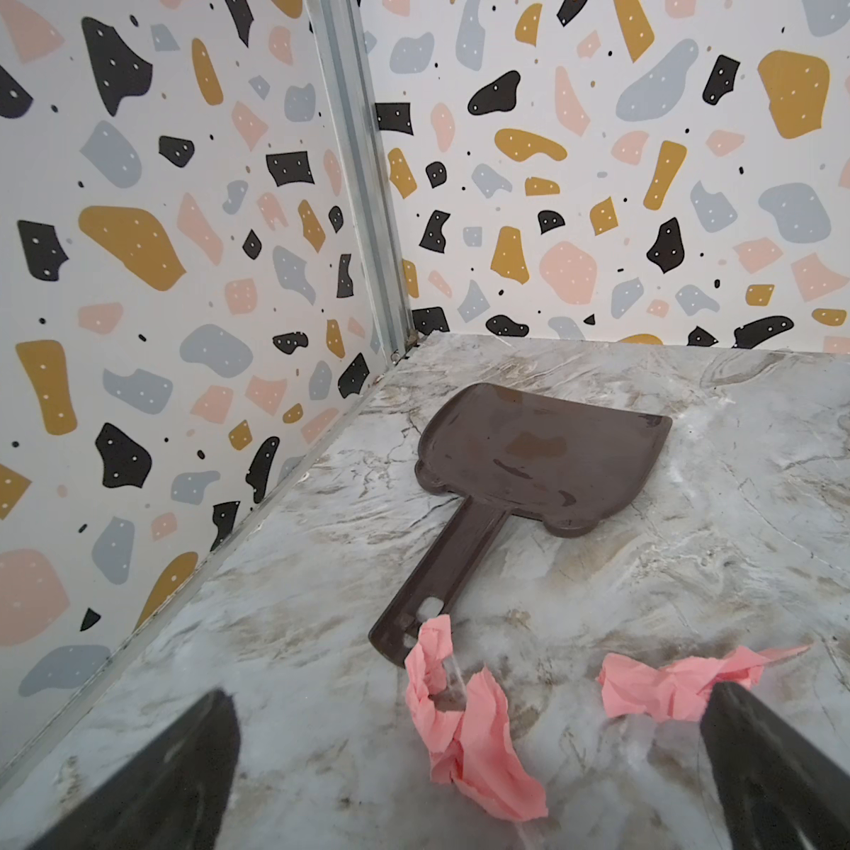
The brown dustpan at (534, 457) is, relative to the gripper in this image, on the right.
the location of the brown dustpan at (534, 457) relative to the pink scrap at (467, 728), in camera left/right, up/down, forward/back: 46 mm right, 98 mm up and 140 mm forward
